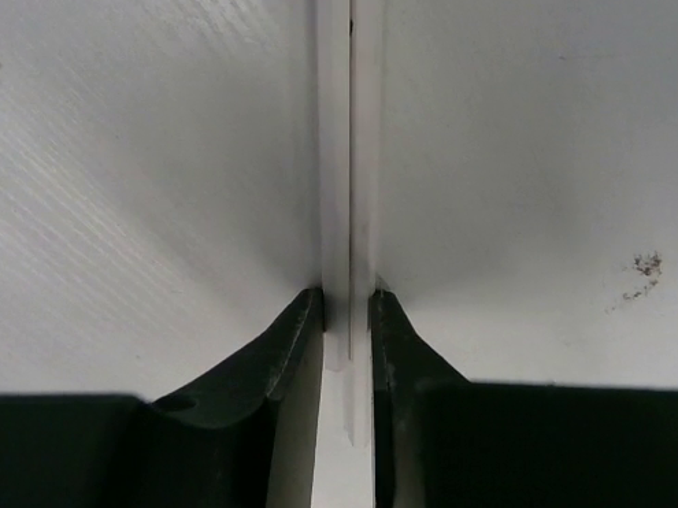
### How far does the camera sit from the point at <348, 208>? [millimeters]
It's 126 mm away.

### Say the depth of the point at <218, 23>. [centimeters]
Roughly 10 cm.

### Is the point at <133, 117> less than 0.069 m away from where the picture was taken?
Nope

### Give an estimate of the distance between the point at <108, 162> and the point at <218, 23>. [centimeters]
Approximately 4 cm.

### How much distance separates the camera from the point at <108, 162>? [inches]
The point at <108, 162> sits about 5 in away.

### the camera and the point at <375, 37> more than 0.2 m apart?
Nope

